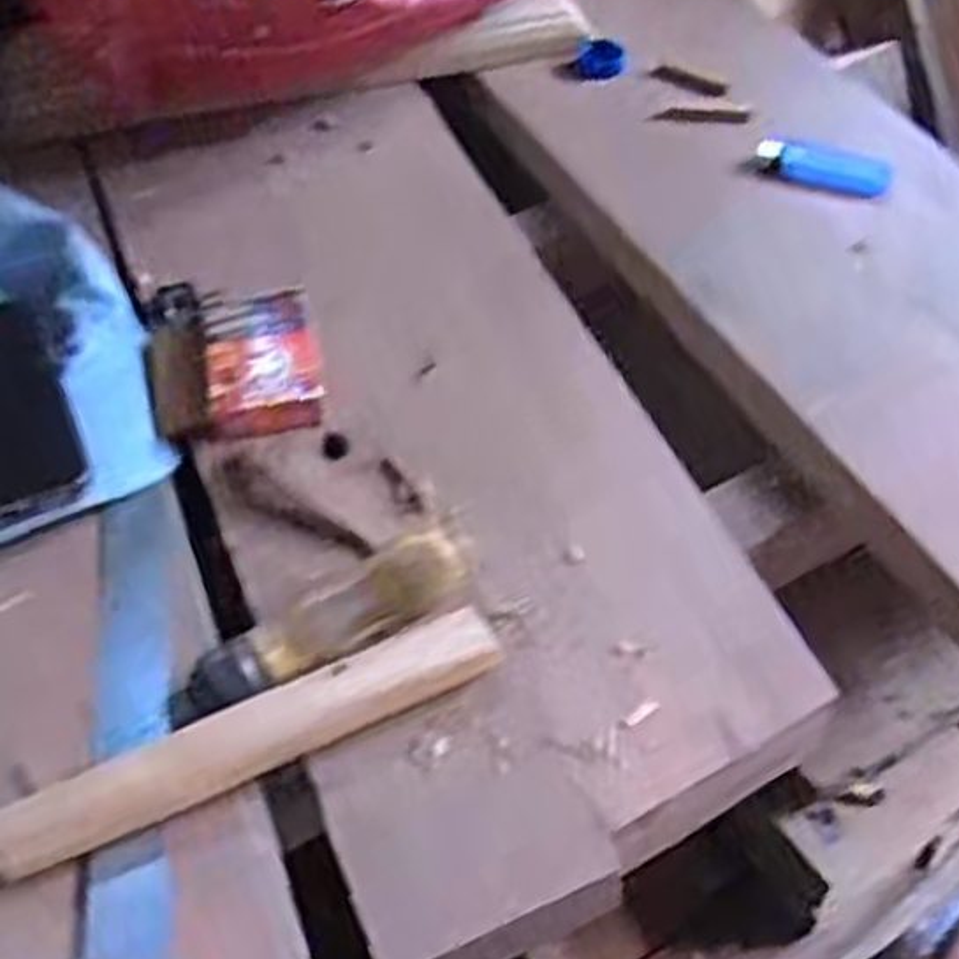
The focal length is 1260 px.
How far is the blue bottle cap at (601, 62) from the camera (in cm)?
86.6
